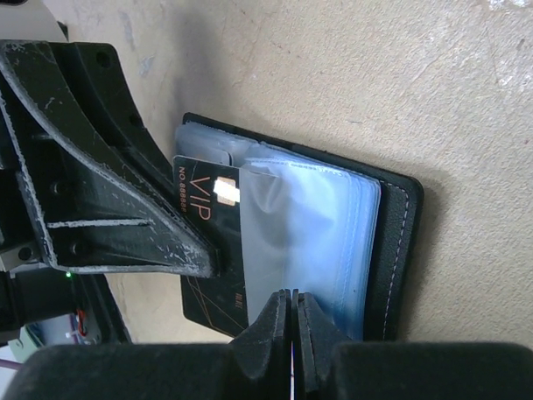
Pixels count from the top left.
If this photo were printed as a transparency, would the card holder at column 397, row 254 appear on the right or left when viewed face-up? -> right
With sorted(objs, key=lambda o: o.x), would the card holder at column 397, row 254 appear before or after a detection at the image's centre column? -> after
